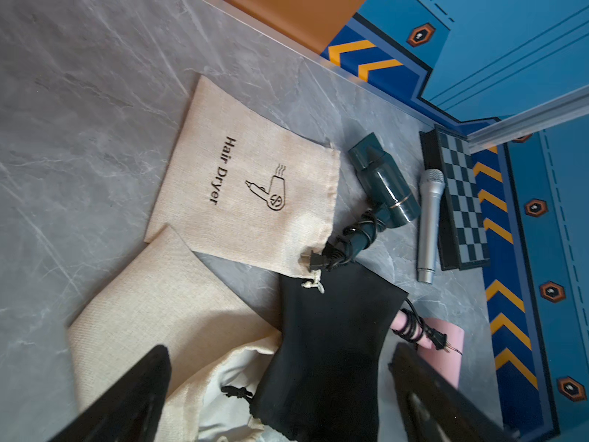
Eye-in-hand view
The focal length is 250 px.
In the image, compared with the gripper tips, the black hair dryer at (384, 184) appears higher.
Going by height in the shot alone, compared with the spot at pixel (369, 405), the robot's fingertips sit higher.
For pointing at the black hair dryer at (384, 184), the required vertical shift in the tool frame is down.
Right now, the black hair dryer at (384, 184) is 39cm from the gripper tips.
